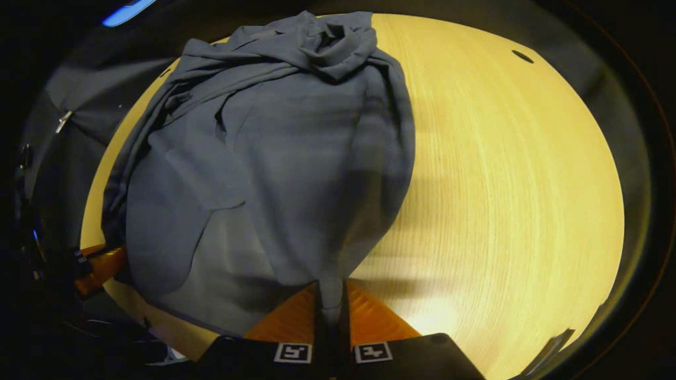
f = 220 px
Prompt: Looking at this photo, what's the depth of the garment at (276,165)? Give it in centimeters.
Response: Approximately 17.7 centimeters

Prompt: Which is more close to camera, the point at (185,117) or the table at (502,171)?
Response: The table at (502,171)

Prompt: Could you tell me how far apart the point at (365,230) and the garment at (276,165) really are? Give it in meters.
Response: Approximately 0.097 meters

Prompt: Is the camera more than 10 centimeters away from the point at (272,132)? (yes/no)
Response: Yes

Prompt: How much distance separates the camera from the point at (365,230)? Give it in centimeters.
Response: Approximately 15.2 centimeters

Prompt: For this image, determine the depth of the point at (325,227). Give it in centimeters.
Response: Approximately 15.1 centimeters

